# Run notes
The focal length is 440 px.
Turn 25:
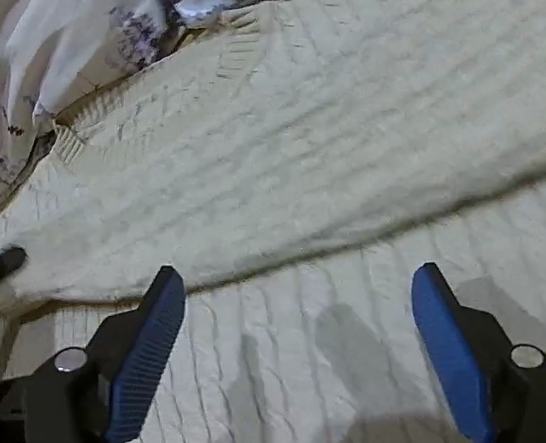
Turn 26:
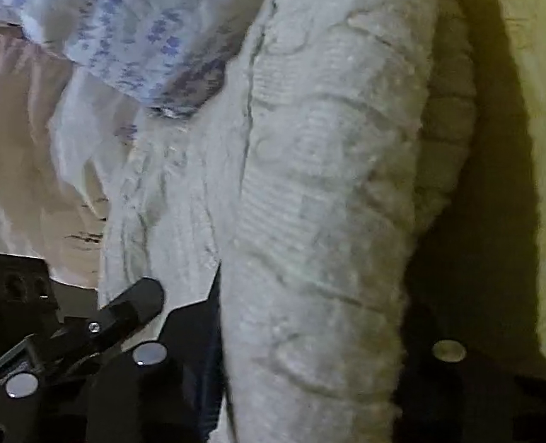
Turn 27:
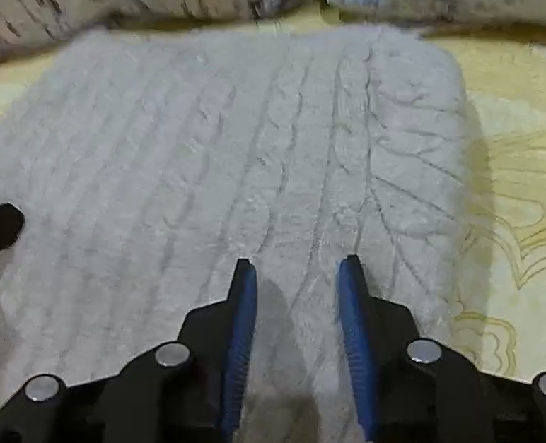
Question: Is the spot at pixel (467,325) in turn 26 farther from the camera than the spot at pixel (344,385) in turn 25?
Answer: No

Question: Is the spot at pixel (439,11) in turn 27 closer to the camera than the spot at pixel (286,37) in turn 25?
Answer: Yes

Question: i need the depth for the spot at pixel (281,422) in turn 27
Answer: About 0.110 metres

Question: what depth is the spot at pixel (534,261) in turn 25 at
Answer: About 0.131 metres

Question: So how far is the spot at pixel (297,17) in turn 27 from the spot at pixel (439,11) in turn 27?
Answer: About 0.106 metres

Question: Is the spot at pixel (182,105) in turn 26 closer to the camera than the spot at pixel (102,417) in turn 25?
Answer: No

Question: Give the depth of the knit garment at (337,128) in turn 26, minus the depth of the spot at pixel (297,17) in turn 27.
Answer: -0.208 metres

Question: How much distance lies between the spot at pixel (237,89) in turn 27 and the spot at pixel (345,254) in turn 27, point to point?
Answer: About 0.093 metres

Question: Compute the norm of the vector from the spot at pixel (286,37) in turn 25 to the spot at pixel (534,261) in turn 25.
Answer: About 0.196 metres

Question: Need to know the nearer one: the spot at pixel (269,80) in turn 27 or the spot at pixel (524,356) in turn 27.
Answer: The spot at pixel (524,356) in turn 27

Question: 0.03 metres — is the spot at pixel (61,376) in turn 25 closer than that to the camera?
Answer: No

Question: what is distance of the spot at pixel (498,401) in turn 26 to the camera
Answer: About 0.065 metres

